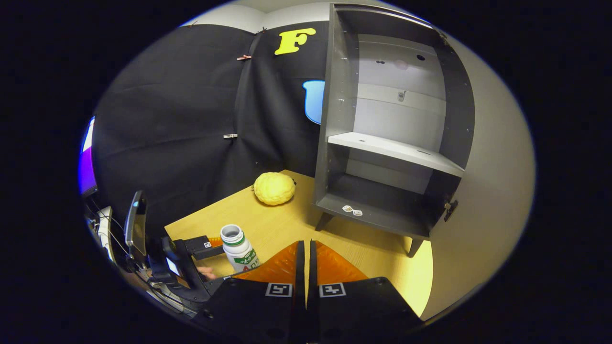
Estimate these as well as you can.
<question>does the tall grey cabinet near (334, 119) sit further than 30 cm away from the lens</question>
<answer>yes</answer>
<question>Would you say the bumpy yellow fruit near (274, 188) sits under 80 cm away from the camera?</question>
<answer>yes</answer>
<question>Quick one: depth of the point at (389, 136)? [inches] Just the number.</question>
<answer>20.3</answer>
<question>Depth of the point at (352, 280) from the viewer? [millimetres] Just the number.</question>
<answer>70</answer>
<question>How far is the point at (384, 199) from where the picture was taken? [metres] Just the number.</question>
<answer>0.485</answer>
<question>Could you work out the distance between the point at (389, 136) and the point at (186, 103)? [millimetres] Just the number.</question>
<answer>1121</answer>
